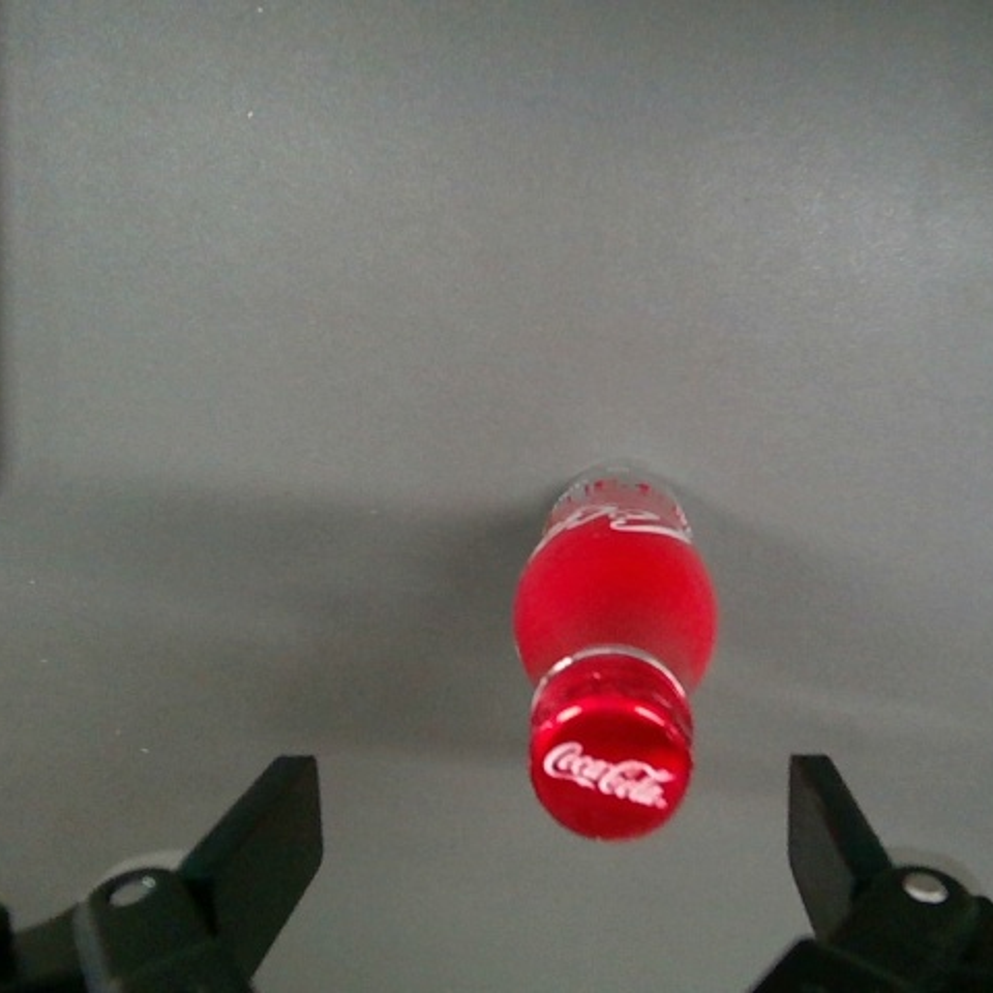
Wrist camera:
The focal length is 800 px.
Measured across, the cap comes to 25mm.
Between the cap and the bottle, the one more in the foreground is the cap.
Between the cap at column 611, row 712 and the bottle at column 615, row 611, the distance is 35mm.
